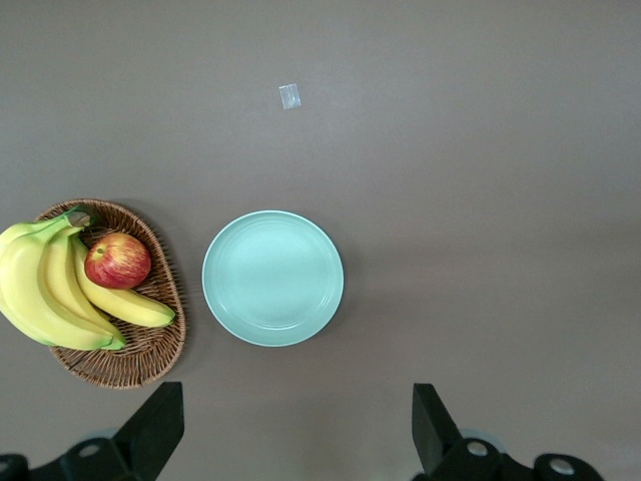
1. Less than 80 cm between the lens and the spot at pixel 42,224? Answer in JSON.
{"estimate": true}
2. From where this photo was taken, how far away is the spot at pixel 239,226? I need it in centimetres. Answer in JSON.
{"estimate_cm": 54.2}
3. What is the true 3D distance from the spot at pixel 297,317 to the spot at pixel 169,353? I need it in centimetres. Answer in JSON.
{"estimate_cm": 19.3}
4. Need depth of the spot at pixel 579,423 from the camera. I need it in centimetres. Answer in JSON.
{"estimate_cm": 61.1}
